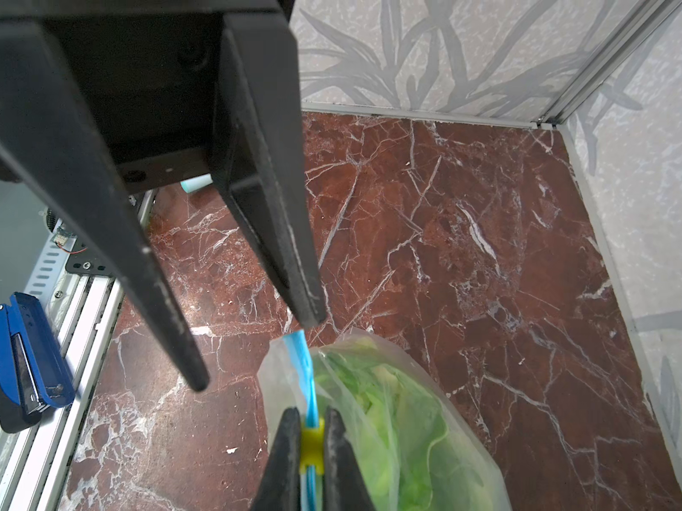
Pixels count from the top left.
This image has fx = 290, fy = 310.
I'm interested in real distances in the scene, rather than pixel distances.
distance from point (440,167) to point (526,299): 9.2 inches
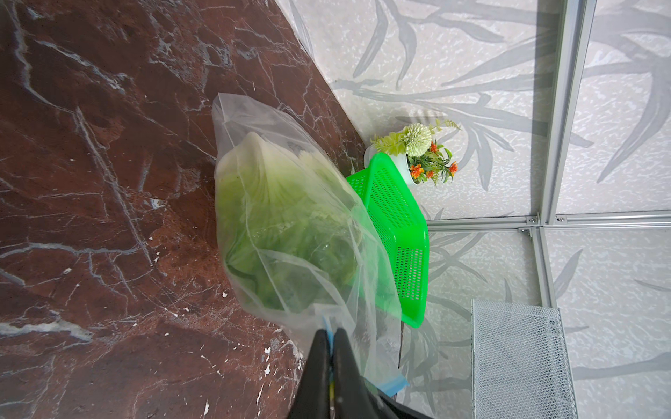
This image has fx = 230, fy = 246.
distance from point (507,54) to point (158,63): 20.5 inches
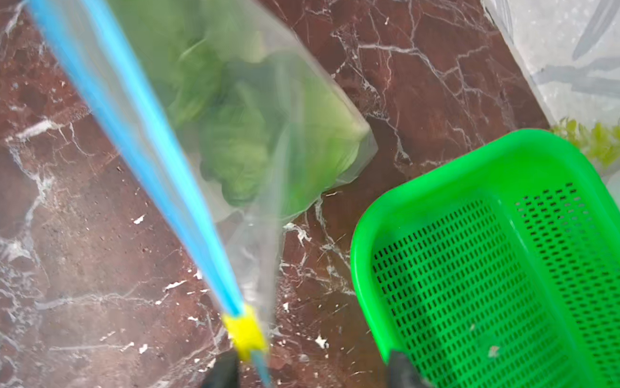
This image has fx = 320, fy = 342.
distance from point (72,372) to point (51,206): 5.9 inches
